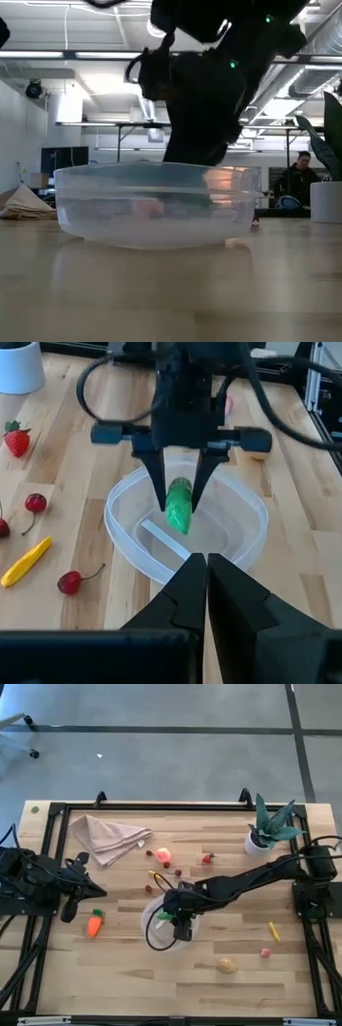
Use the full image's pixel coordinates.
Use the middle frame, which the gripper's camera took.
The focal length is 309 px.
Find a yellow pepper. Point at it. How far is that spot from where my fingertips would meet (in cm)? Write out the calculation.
Where the fingertips would meet: at (211, 569), depth: about 11.0 cm
Yellow pepper: at (26, 561), depth: about 32.6 cm
Forward = object depth - fingertip depth = 32.6 - 11.0 = 21.6 cm
Right of the fingertips: about -17.7 cm
Down from the fingertips: about 2.9 cm
Distance = sqrt(forward^2 + right^2 + down^2) = sqrt(21.6^2 + (-17.7)^2 + 2.9^2) = 28.1 cm
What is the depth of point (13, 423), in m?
0.432
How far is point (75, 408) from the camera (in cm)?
52.7
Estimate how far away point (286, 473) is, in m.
0.501
